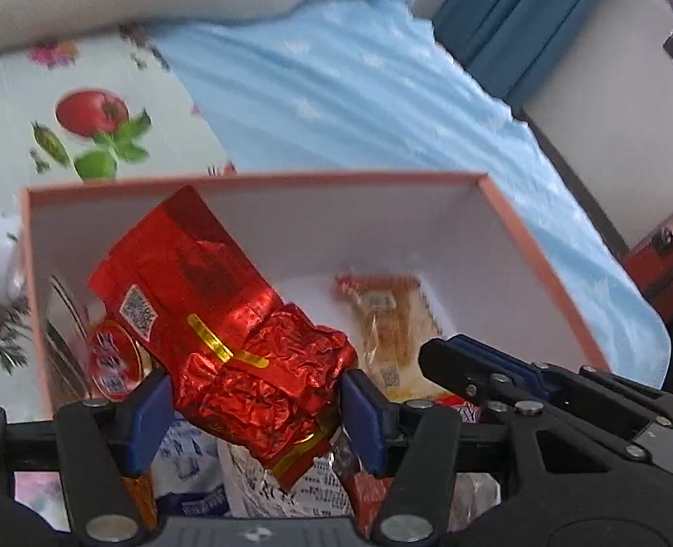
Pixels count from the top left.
For the pink-rimmed cardboard box at <262, 180> versus the red foil snack packet at <208, 312>, closer to the camera is the red foil snack packet.
The distance from the camera to the white-and-blue packet at <188, 466> comes out to 249 millimetres.
The range from the camera to the orange-wrapped biscuit at <385, 326> is 394 millimetres.
The light blue sheet at <362, 79> sits 622 millimetres from the camera.
The nearer to the camera, of the spot at pixel <501, 465> and the spot at pixel <454, 198>, is the spot at pixel <501, 465>.
